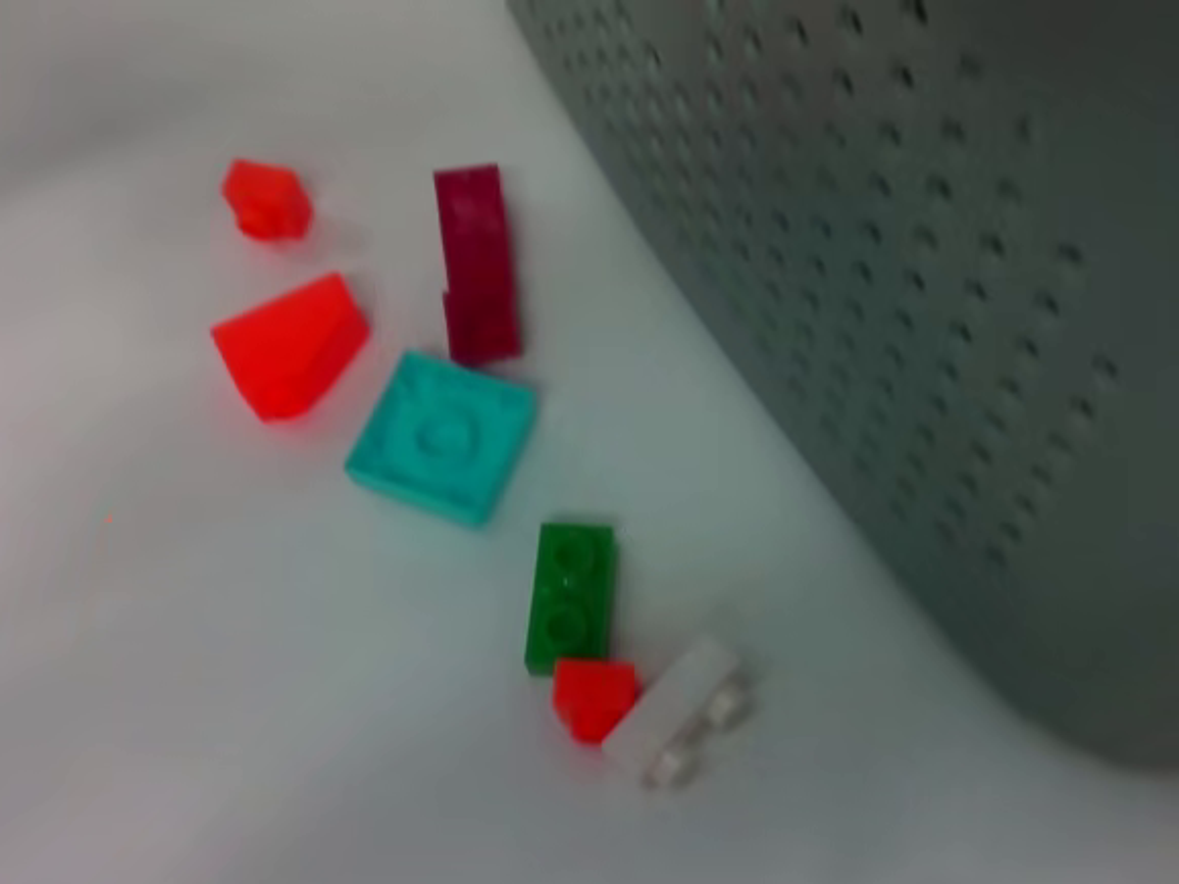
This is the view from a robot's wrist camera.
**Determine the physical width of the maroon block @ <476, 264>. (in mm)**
16 mm

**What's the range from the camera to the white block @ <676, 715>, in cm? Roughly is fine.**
24 cm

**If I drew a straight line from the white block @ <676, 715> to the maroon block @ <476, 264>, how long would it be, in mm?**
117 mm

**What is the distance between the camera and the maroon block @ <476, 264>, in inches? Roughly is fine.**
11 in

